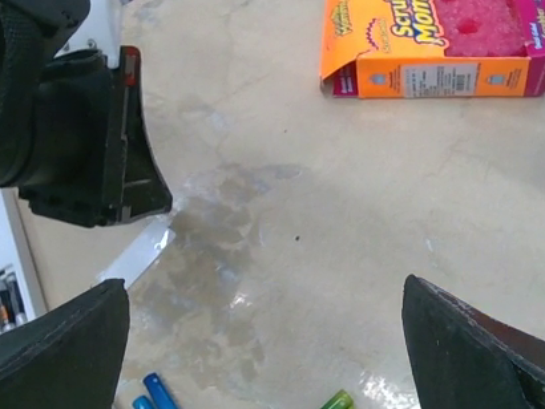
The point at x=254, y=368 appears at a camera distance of 326 mm.
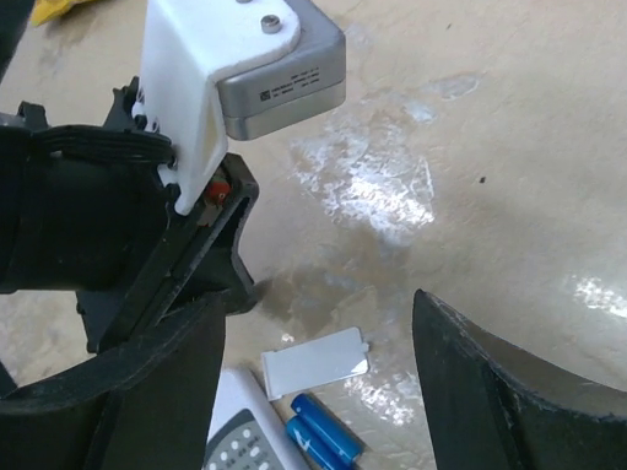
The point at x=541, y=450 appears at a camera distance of 61 mm.
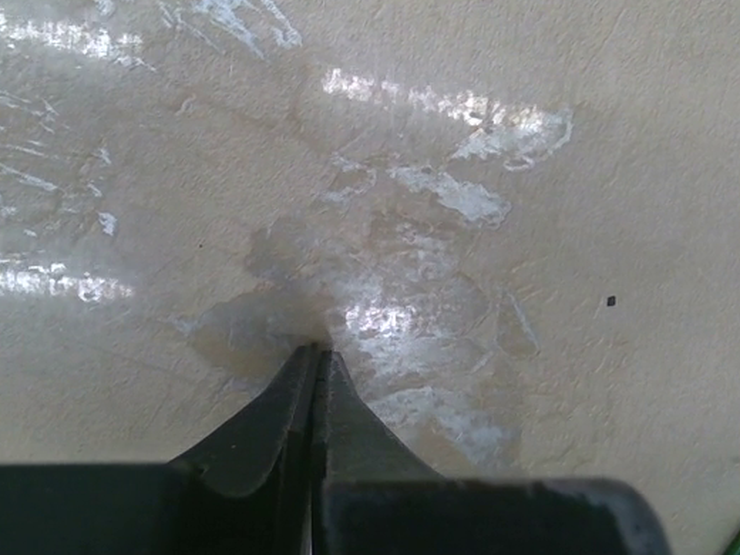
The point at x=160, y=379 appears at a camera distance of 145 mm.
